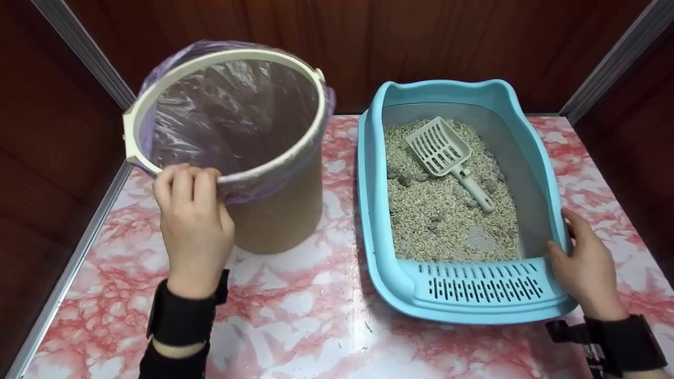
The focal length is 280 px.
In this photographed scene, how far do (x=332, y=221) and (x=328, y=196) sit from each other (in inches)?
2.40

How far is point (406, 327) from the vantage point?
0.470 m

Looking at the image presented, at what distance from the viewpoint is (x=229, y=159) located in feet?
1.646

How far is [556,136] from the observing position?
2.278 ft

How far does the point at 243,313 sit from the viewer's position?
0.490m

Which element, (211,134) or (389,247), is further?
(211,134)

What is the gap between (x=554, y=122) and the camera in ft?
2.357

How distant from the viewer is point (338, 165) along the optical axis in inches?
26.17

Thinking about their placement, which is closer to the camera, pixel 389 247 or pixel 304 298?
pixel 389 247

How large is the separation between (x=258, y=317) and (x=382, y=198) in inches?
11.75

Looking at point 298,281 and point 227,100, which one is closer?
point 227,100

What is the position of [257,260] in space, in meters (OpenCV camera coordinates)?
(-0.145, 0.133, 0.542)

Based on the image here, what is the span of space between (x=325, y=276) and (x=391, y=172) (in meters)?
0.260

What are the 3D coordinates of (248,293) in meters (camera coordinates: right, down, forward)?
(-0.152, 0.185, 0.509)

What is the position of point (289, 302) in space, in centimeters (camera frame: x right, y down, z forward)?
(-7.5, 19.9, 49.8)

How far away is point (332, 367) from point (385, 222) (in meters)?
0.246

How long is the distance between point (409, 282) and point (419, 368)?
0.159 metres

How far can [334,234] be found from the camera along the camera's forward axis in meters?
0.566

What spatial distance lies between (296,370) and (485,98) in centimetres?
64.5

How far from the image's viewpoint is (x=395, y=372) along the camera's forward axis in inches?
17.19

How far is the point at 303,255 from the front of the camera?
54.4 centimetres
